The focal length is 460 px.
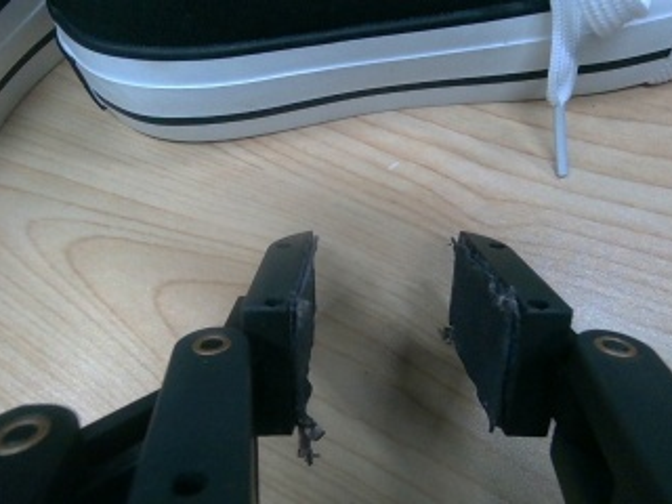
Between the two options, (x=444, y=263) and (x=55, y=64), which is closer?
(x=444, y=263)

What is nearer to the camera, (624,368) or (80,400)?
(624,368)

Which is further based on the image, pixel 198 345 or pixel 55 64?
pixel 55 64

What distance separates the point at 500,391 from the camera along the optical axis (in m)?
0.073

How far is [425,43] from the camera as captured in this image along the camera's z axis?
0.116m

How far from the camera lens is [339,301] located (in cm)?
11.4

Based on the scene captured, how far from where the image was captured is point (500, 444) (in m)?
0.098

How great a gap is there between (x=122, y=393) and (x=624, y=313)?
0.121 metres

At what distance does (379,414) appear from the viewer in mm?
102

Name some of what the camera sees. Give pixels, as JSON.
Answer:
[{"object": "dangling lace", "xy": [557, 101]}]

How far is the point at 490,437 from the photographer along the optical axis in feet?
0.324

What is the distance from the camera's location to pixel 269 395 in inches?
2.91

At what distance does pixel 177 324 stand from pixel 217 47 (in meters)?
0.068

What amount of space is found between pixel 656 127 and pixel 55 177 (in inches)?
7.00

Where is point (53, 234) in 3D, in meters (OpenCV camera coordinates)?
(-0.077, -0.005, 0.125)

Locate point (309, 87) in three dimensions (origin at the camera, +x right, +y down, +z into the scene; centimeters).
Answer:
(-0.7, -4.4, 12.2)

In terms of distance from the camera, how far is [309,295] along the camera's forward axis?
8.4 centimetres

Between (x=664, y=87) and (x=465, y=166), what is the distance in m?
0.072
